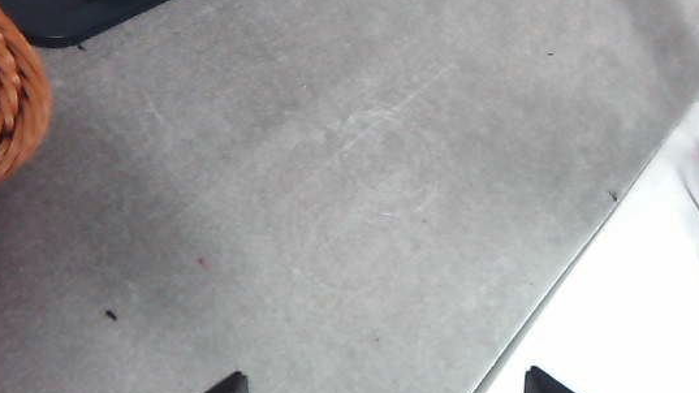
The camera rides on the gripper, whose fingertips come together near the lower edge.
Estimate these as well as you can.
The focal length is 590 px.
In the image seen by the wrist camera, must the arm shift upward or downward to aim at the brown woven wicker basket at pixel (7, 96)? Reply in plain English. The gripper should go up.
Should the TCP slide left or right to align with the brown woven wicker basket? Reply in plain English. The brown woven wicker basket? left.
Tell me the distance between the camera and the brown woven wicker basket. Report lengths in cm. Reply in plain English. Approximately 19.5 centimeters.
